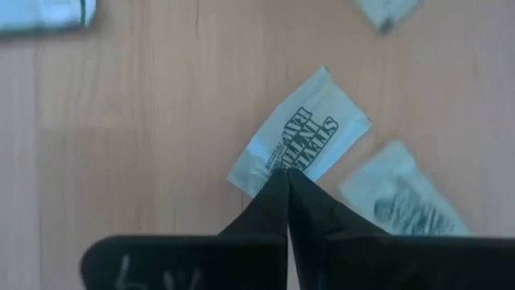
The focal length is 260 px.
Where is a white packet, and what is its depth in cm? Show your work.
Pixel: (317, 123)
Endpoints: (247, 193), (345, 95)
Span in pixels = sqrt((345 - 247)^2 + (193 - 95)^2) = 139 px
True span ≈ 5.1 cm
Depth = focal length * true span / span in pixels = 260 * 5.1 / 139 = 9.5 cm
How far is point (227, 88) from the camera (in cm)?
9.3
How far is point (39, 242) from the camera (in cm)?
9.1
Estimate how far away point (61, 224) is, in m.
0.09
